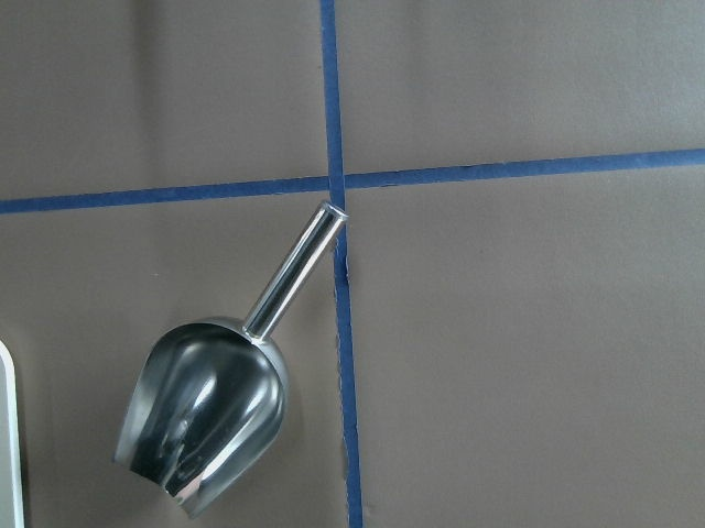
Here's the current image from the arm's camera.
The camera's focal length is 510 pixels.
**How far into the scene is the spot at column 617, row 336, counting from the camera in centimetres?**
34.2

**the depth at the spot at column 64, row 364 in centimetres?**
37.4

**Tell me the distance between the spot at column 184, row 59 and the spot at column 64, row 364. [centimetres]**
23.9

**How far is the spot at column 617, row 336 away from the spot at column 595, row 239 in centimetres?**
6.7

**Checking: how far is the spot at column 595, row 239 from my camera right now in centimetres?**
34.1

**How far from the camera would you say the spot at column 598, row 459 is in centimetres?**
34.5

